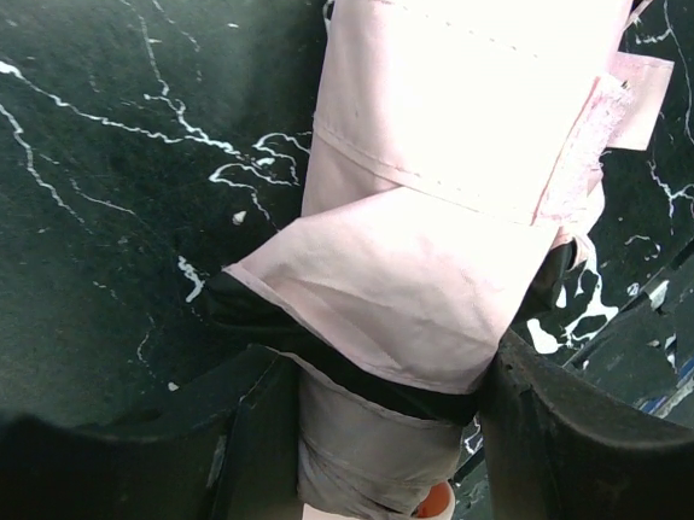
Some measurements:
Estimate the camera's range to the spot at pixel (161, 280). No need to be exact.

It's roughly 5 in from the lens.

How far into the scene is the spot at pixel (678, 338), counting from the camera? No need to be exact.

Roughly 9 in from the viewpoint.

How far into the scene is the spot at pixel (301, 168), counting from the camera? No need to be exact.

Close to 5 in.

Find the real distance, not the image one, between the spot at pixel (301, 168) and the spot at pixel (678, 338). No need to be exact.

Roughly 8 in.

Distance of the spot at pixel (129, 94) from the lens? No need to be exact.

Around 5 in.

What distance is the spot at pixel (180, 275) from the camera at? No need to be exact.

The depth is 5 in.

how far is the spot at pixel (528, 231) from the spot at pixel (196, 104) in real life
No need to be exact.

I'd say 3 in.

